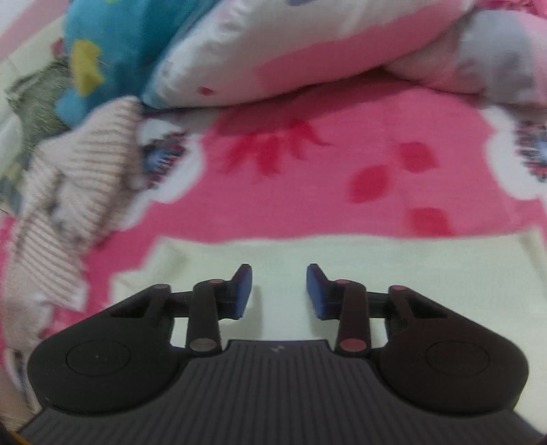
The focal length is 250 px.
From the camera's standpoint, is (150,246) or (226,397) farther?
(150,246)

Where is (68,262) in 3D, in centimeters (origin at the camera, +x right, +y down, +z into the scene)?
(-28.7, 6.2, 25.4)

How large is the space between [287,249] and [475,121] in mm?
305

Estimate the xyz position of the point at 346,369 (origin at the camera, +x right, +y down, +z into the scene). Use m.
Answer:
(0.016, 0.036, 0.051)

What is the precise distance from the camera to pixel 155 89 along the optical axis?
32.2cm

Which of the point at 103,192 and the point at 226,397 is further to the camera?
the point at 103,192

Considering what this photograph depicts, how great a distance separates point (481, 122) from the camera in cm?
24.7

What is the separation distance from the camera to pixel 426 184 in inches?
9.17

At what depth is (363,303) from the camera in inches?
3.25

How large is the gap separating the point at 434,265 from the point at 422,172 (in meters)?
0.11

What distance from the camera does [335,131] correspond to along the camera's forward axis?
0.986 ft

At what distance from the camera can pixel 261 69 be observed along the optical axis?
0.23 meters

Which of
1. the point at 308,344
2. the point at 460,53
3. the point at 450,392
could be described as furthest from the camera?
the point at 460,53

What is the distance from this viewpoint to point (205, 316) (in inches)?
2.89

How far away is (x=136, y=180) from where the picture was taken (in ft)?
1.12

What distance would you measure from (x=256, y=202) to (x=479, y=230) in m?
0.24

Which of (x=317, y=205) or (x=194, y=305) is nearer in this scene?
(x=194, y=305)

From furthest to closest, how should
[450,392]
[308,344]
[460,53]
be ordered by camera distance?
[460,53] → [308,344] → [450,392]

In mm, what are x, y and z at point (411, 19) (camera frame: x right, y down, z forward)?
(141, -210, 182)

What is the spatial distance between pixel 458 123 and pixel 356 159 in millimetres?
163

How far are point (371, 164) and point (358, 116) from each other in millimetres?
85

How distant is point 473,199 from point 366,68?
192mm

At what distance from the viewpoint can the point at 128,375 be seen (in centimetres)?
4.3
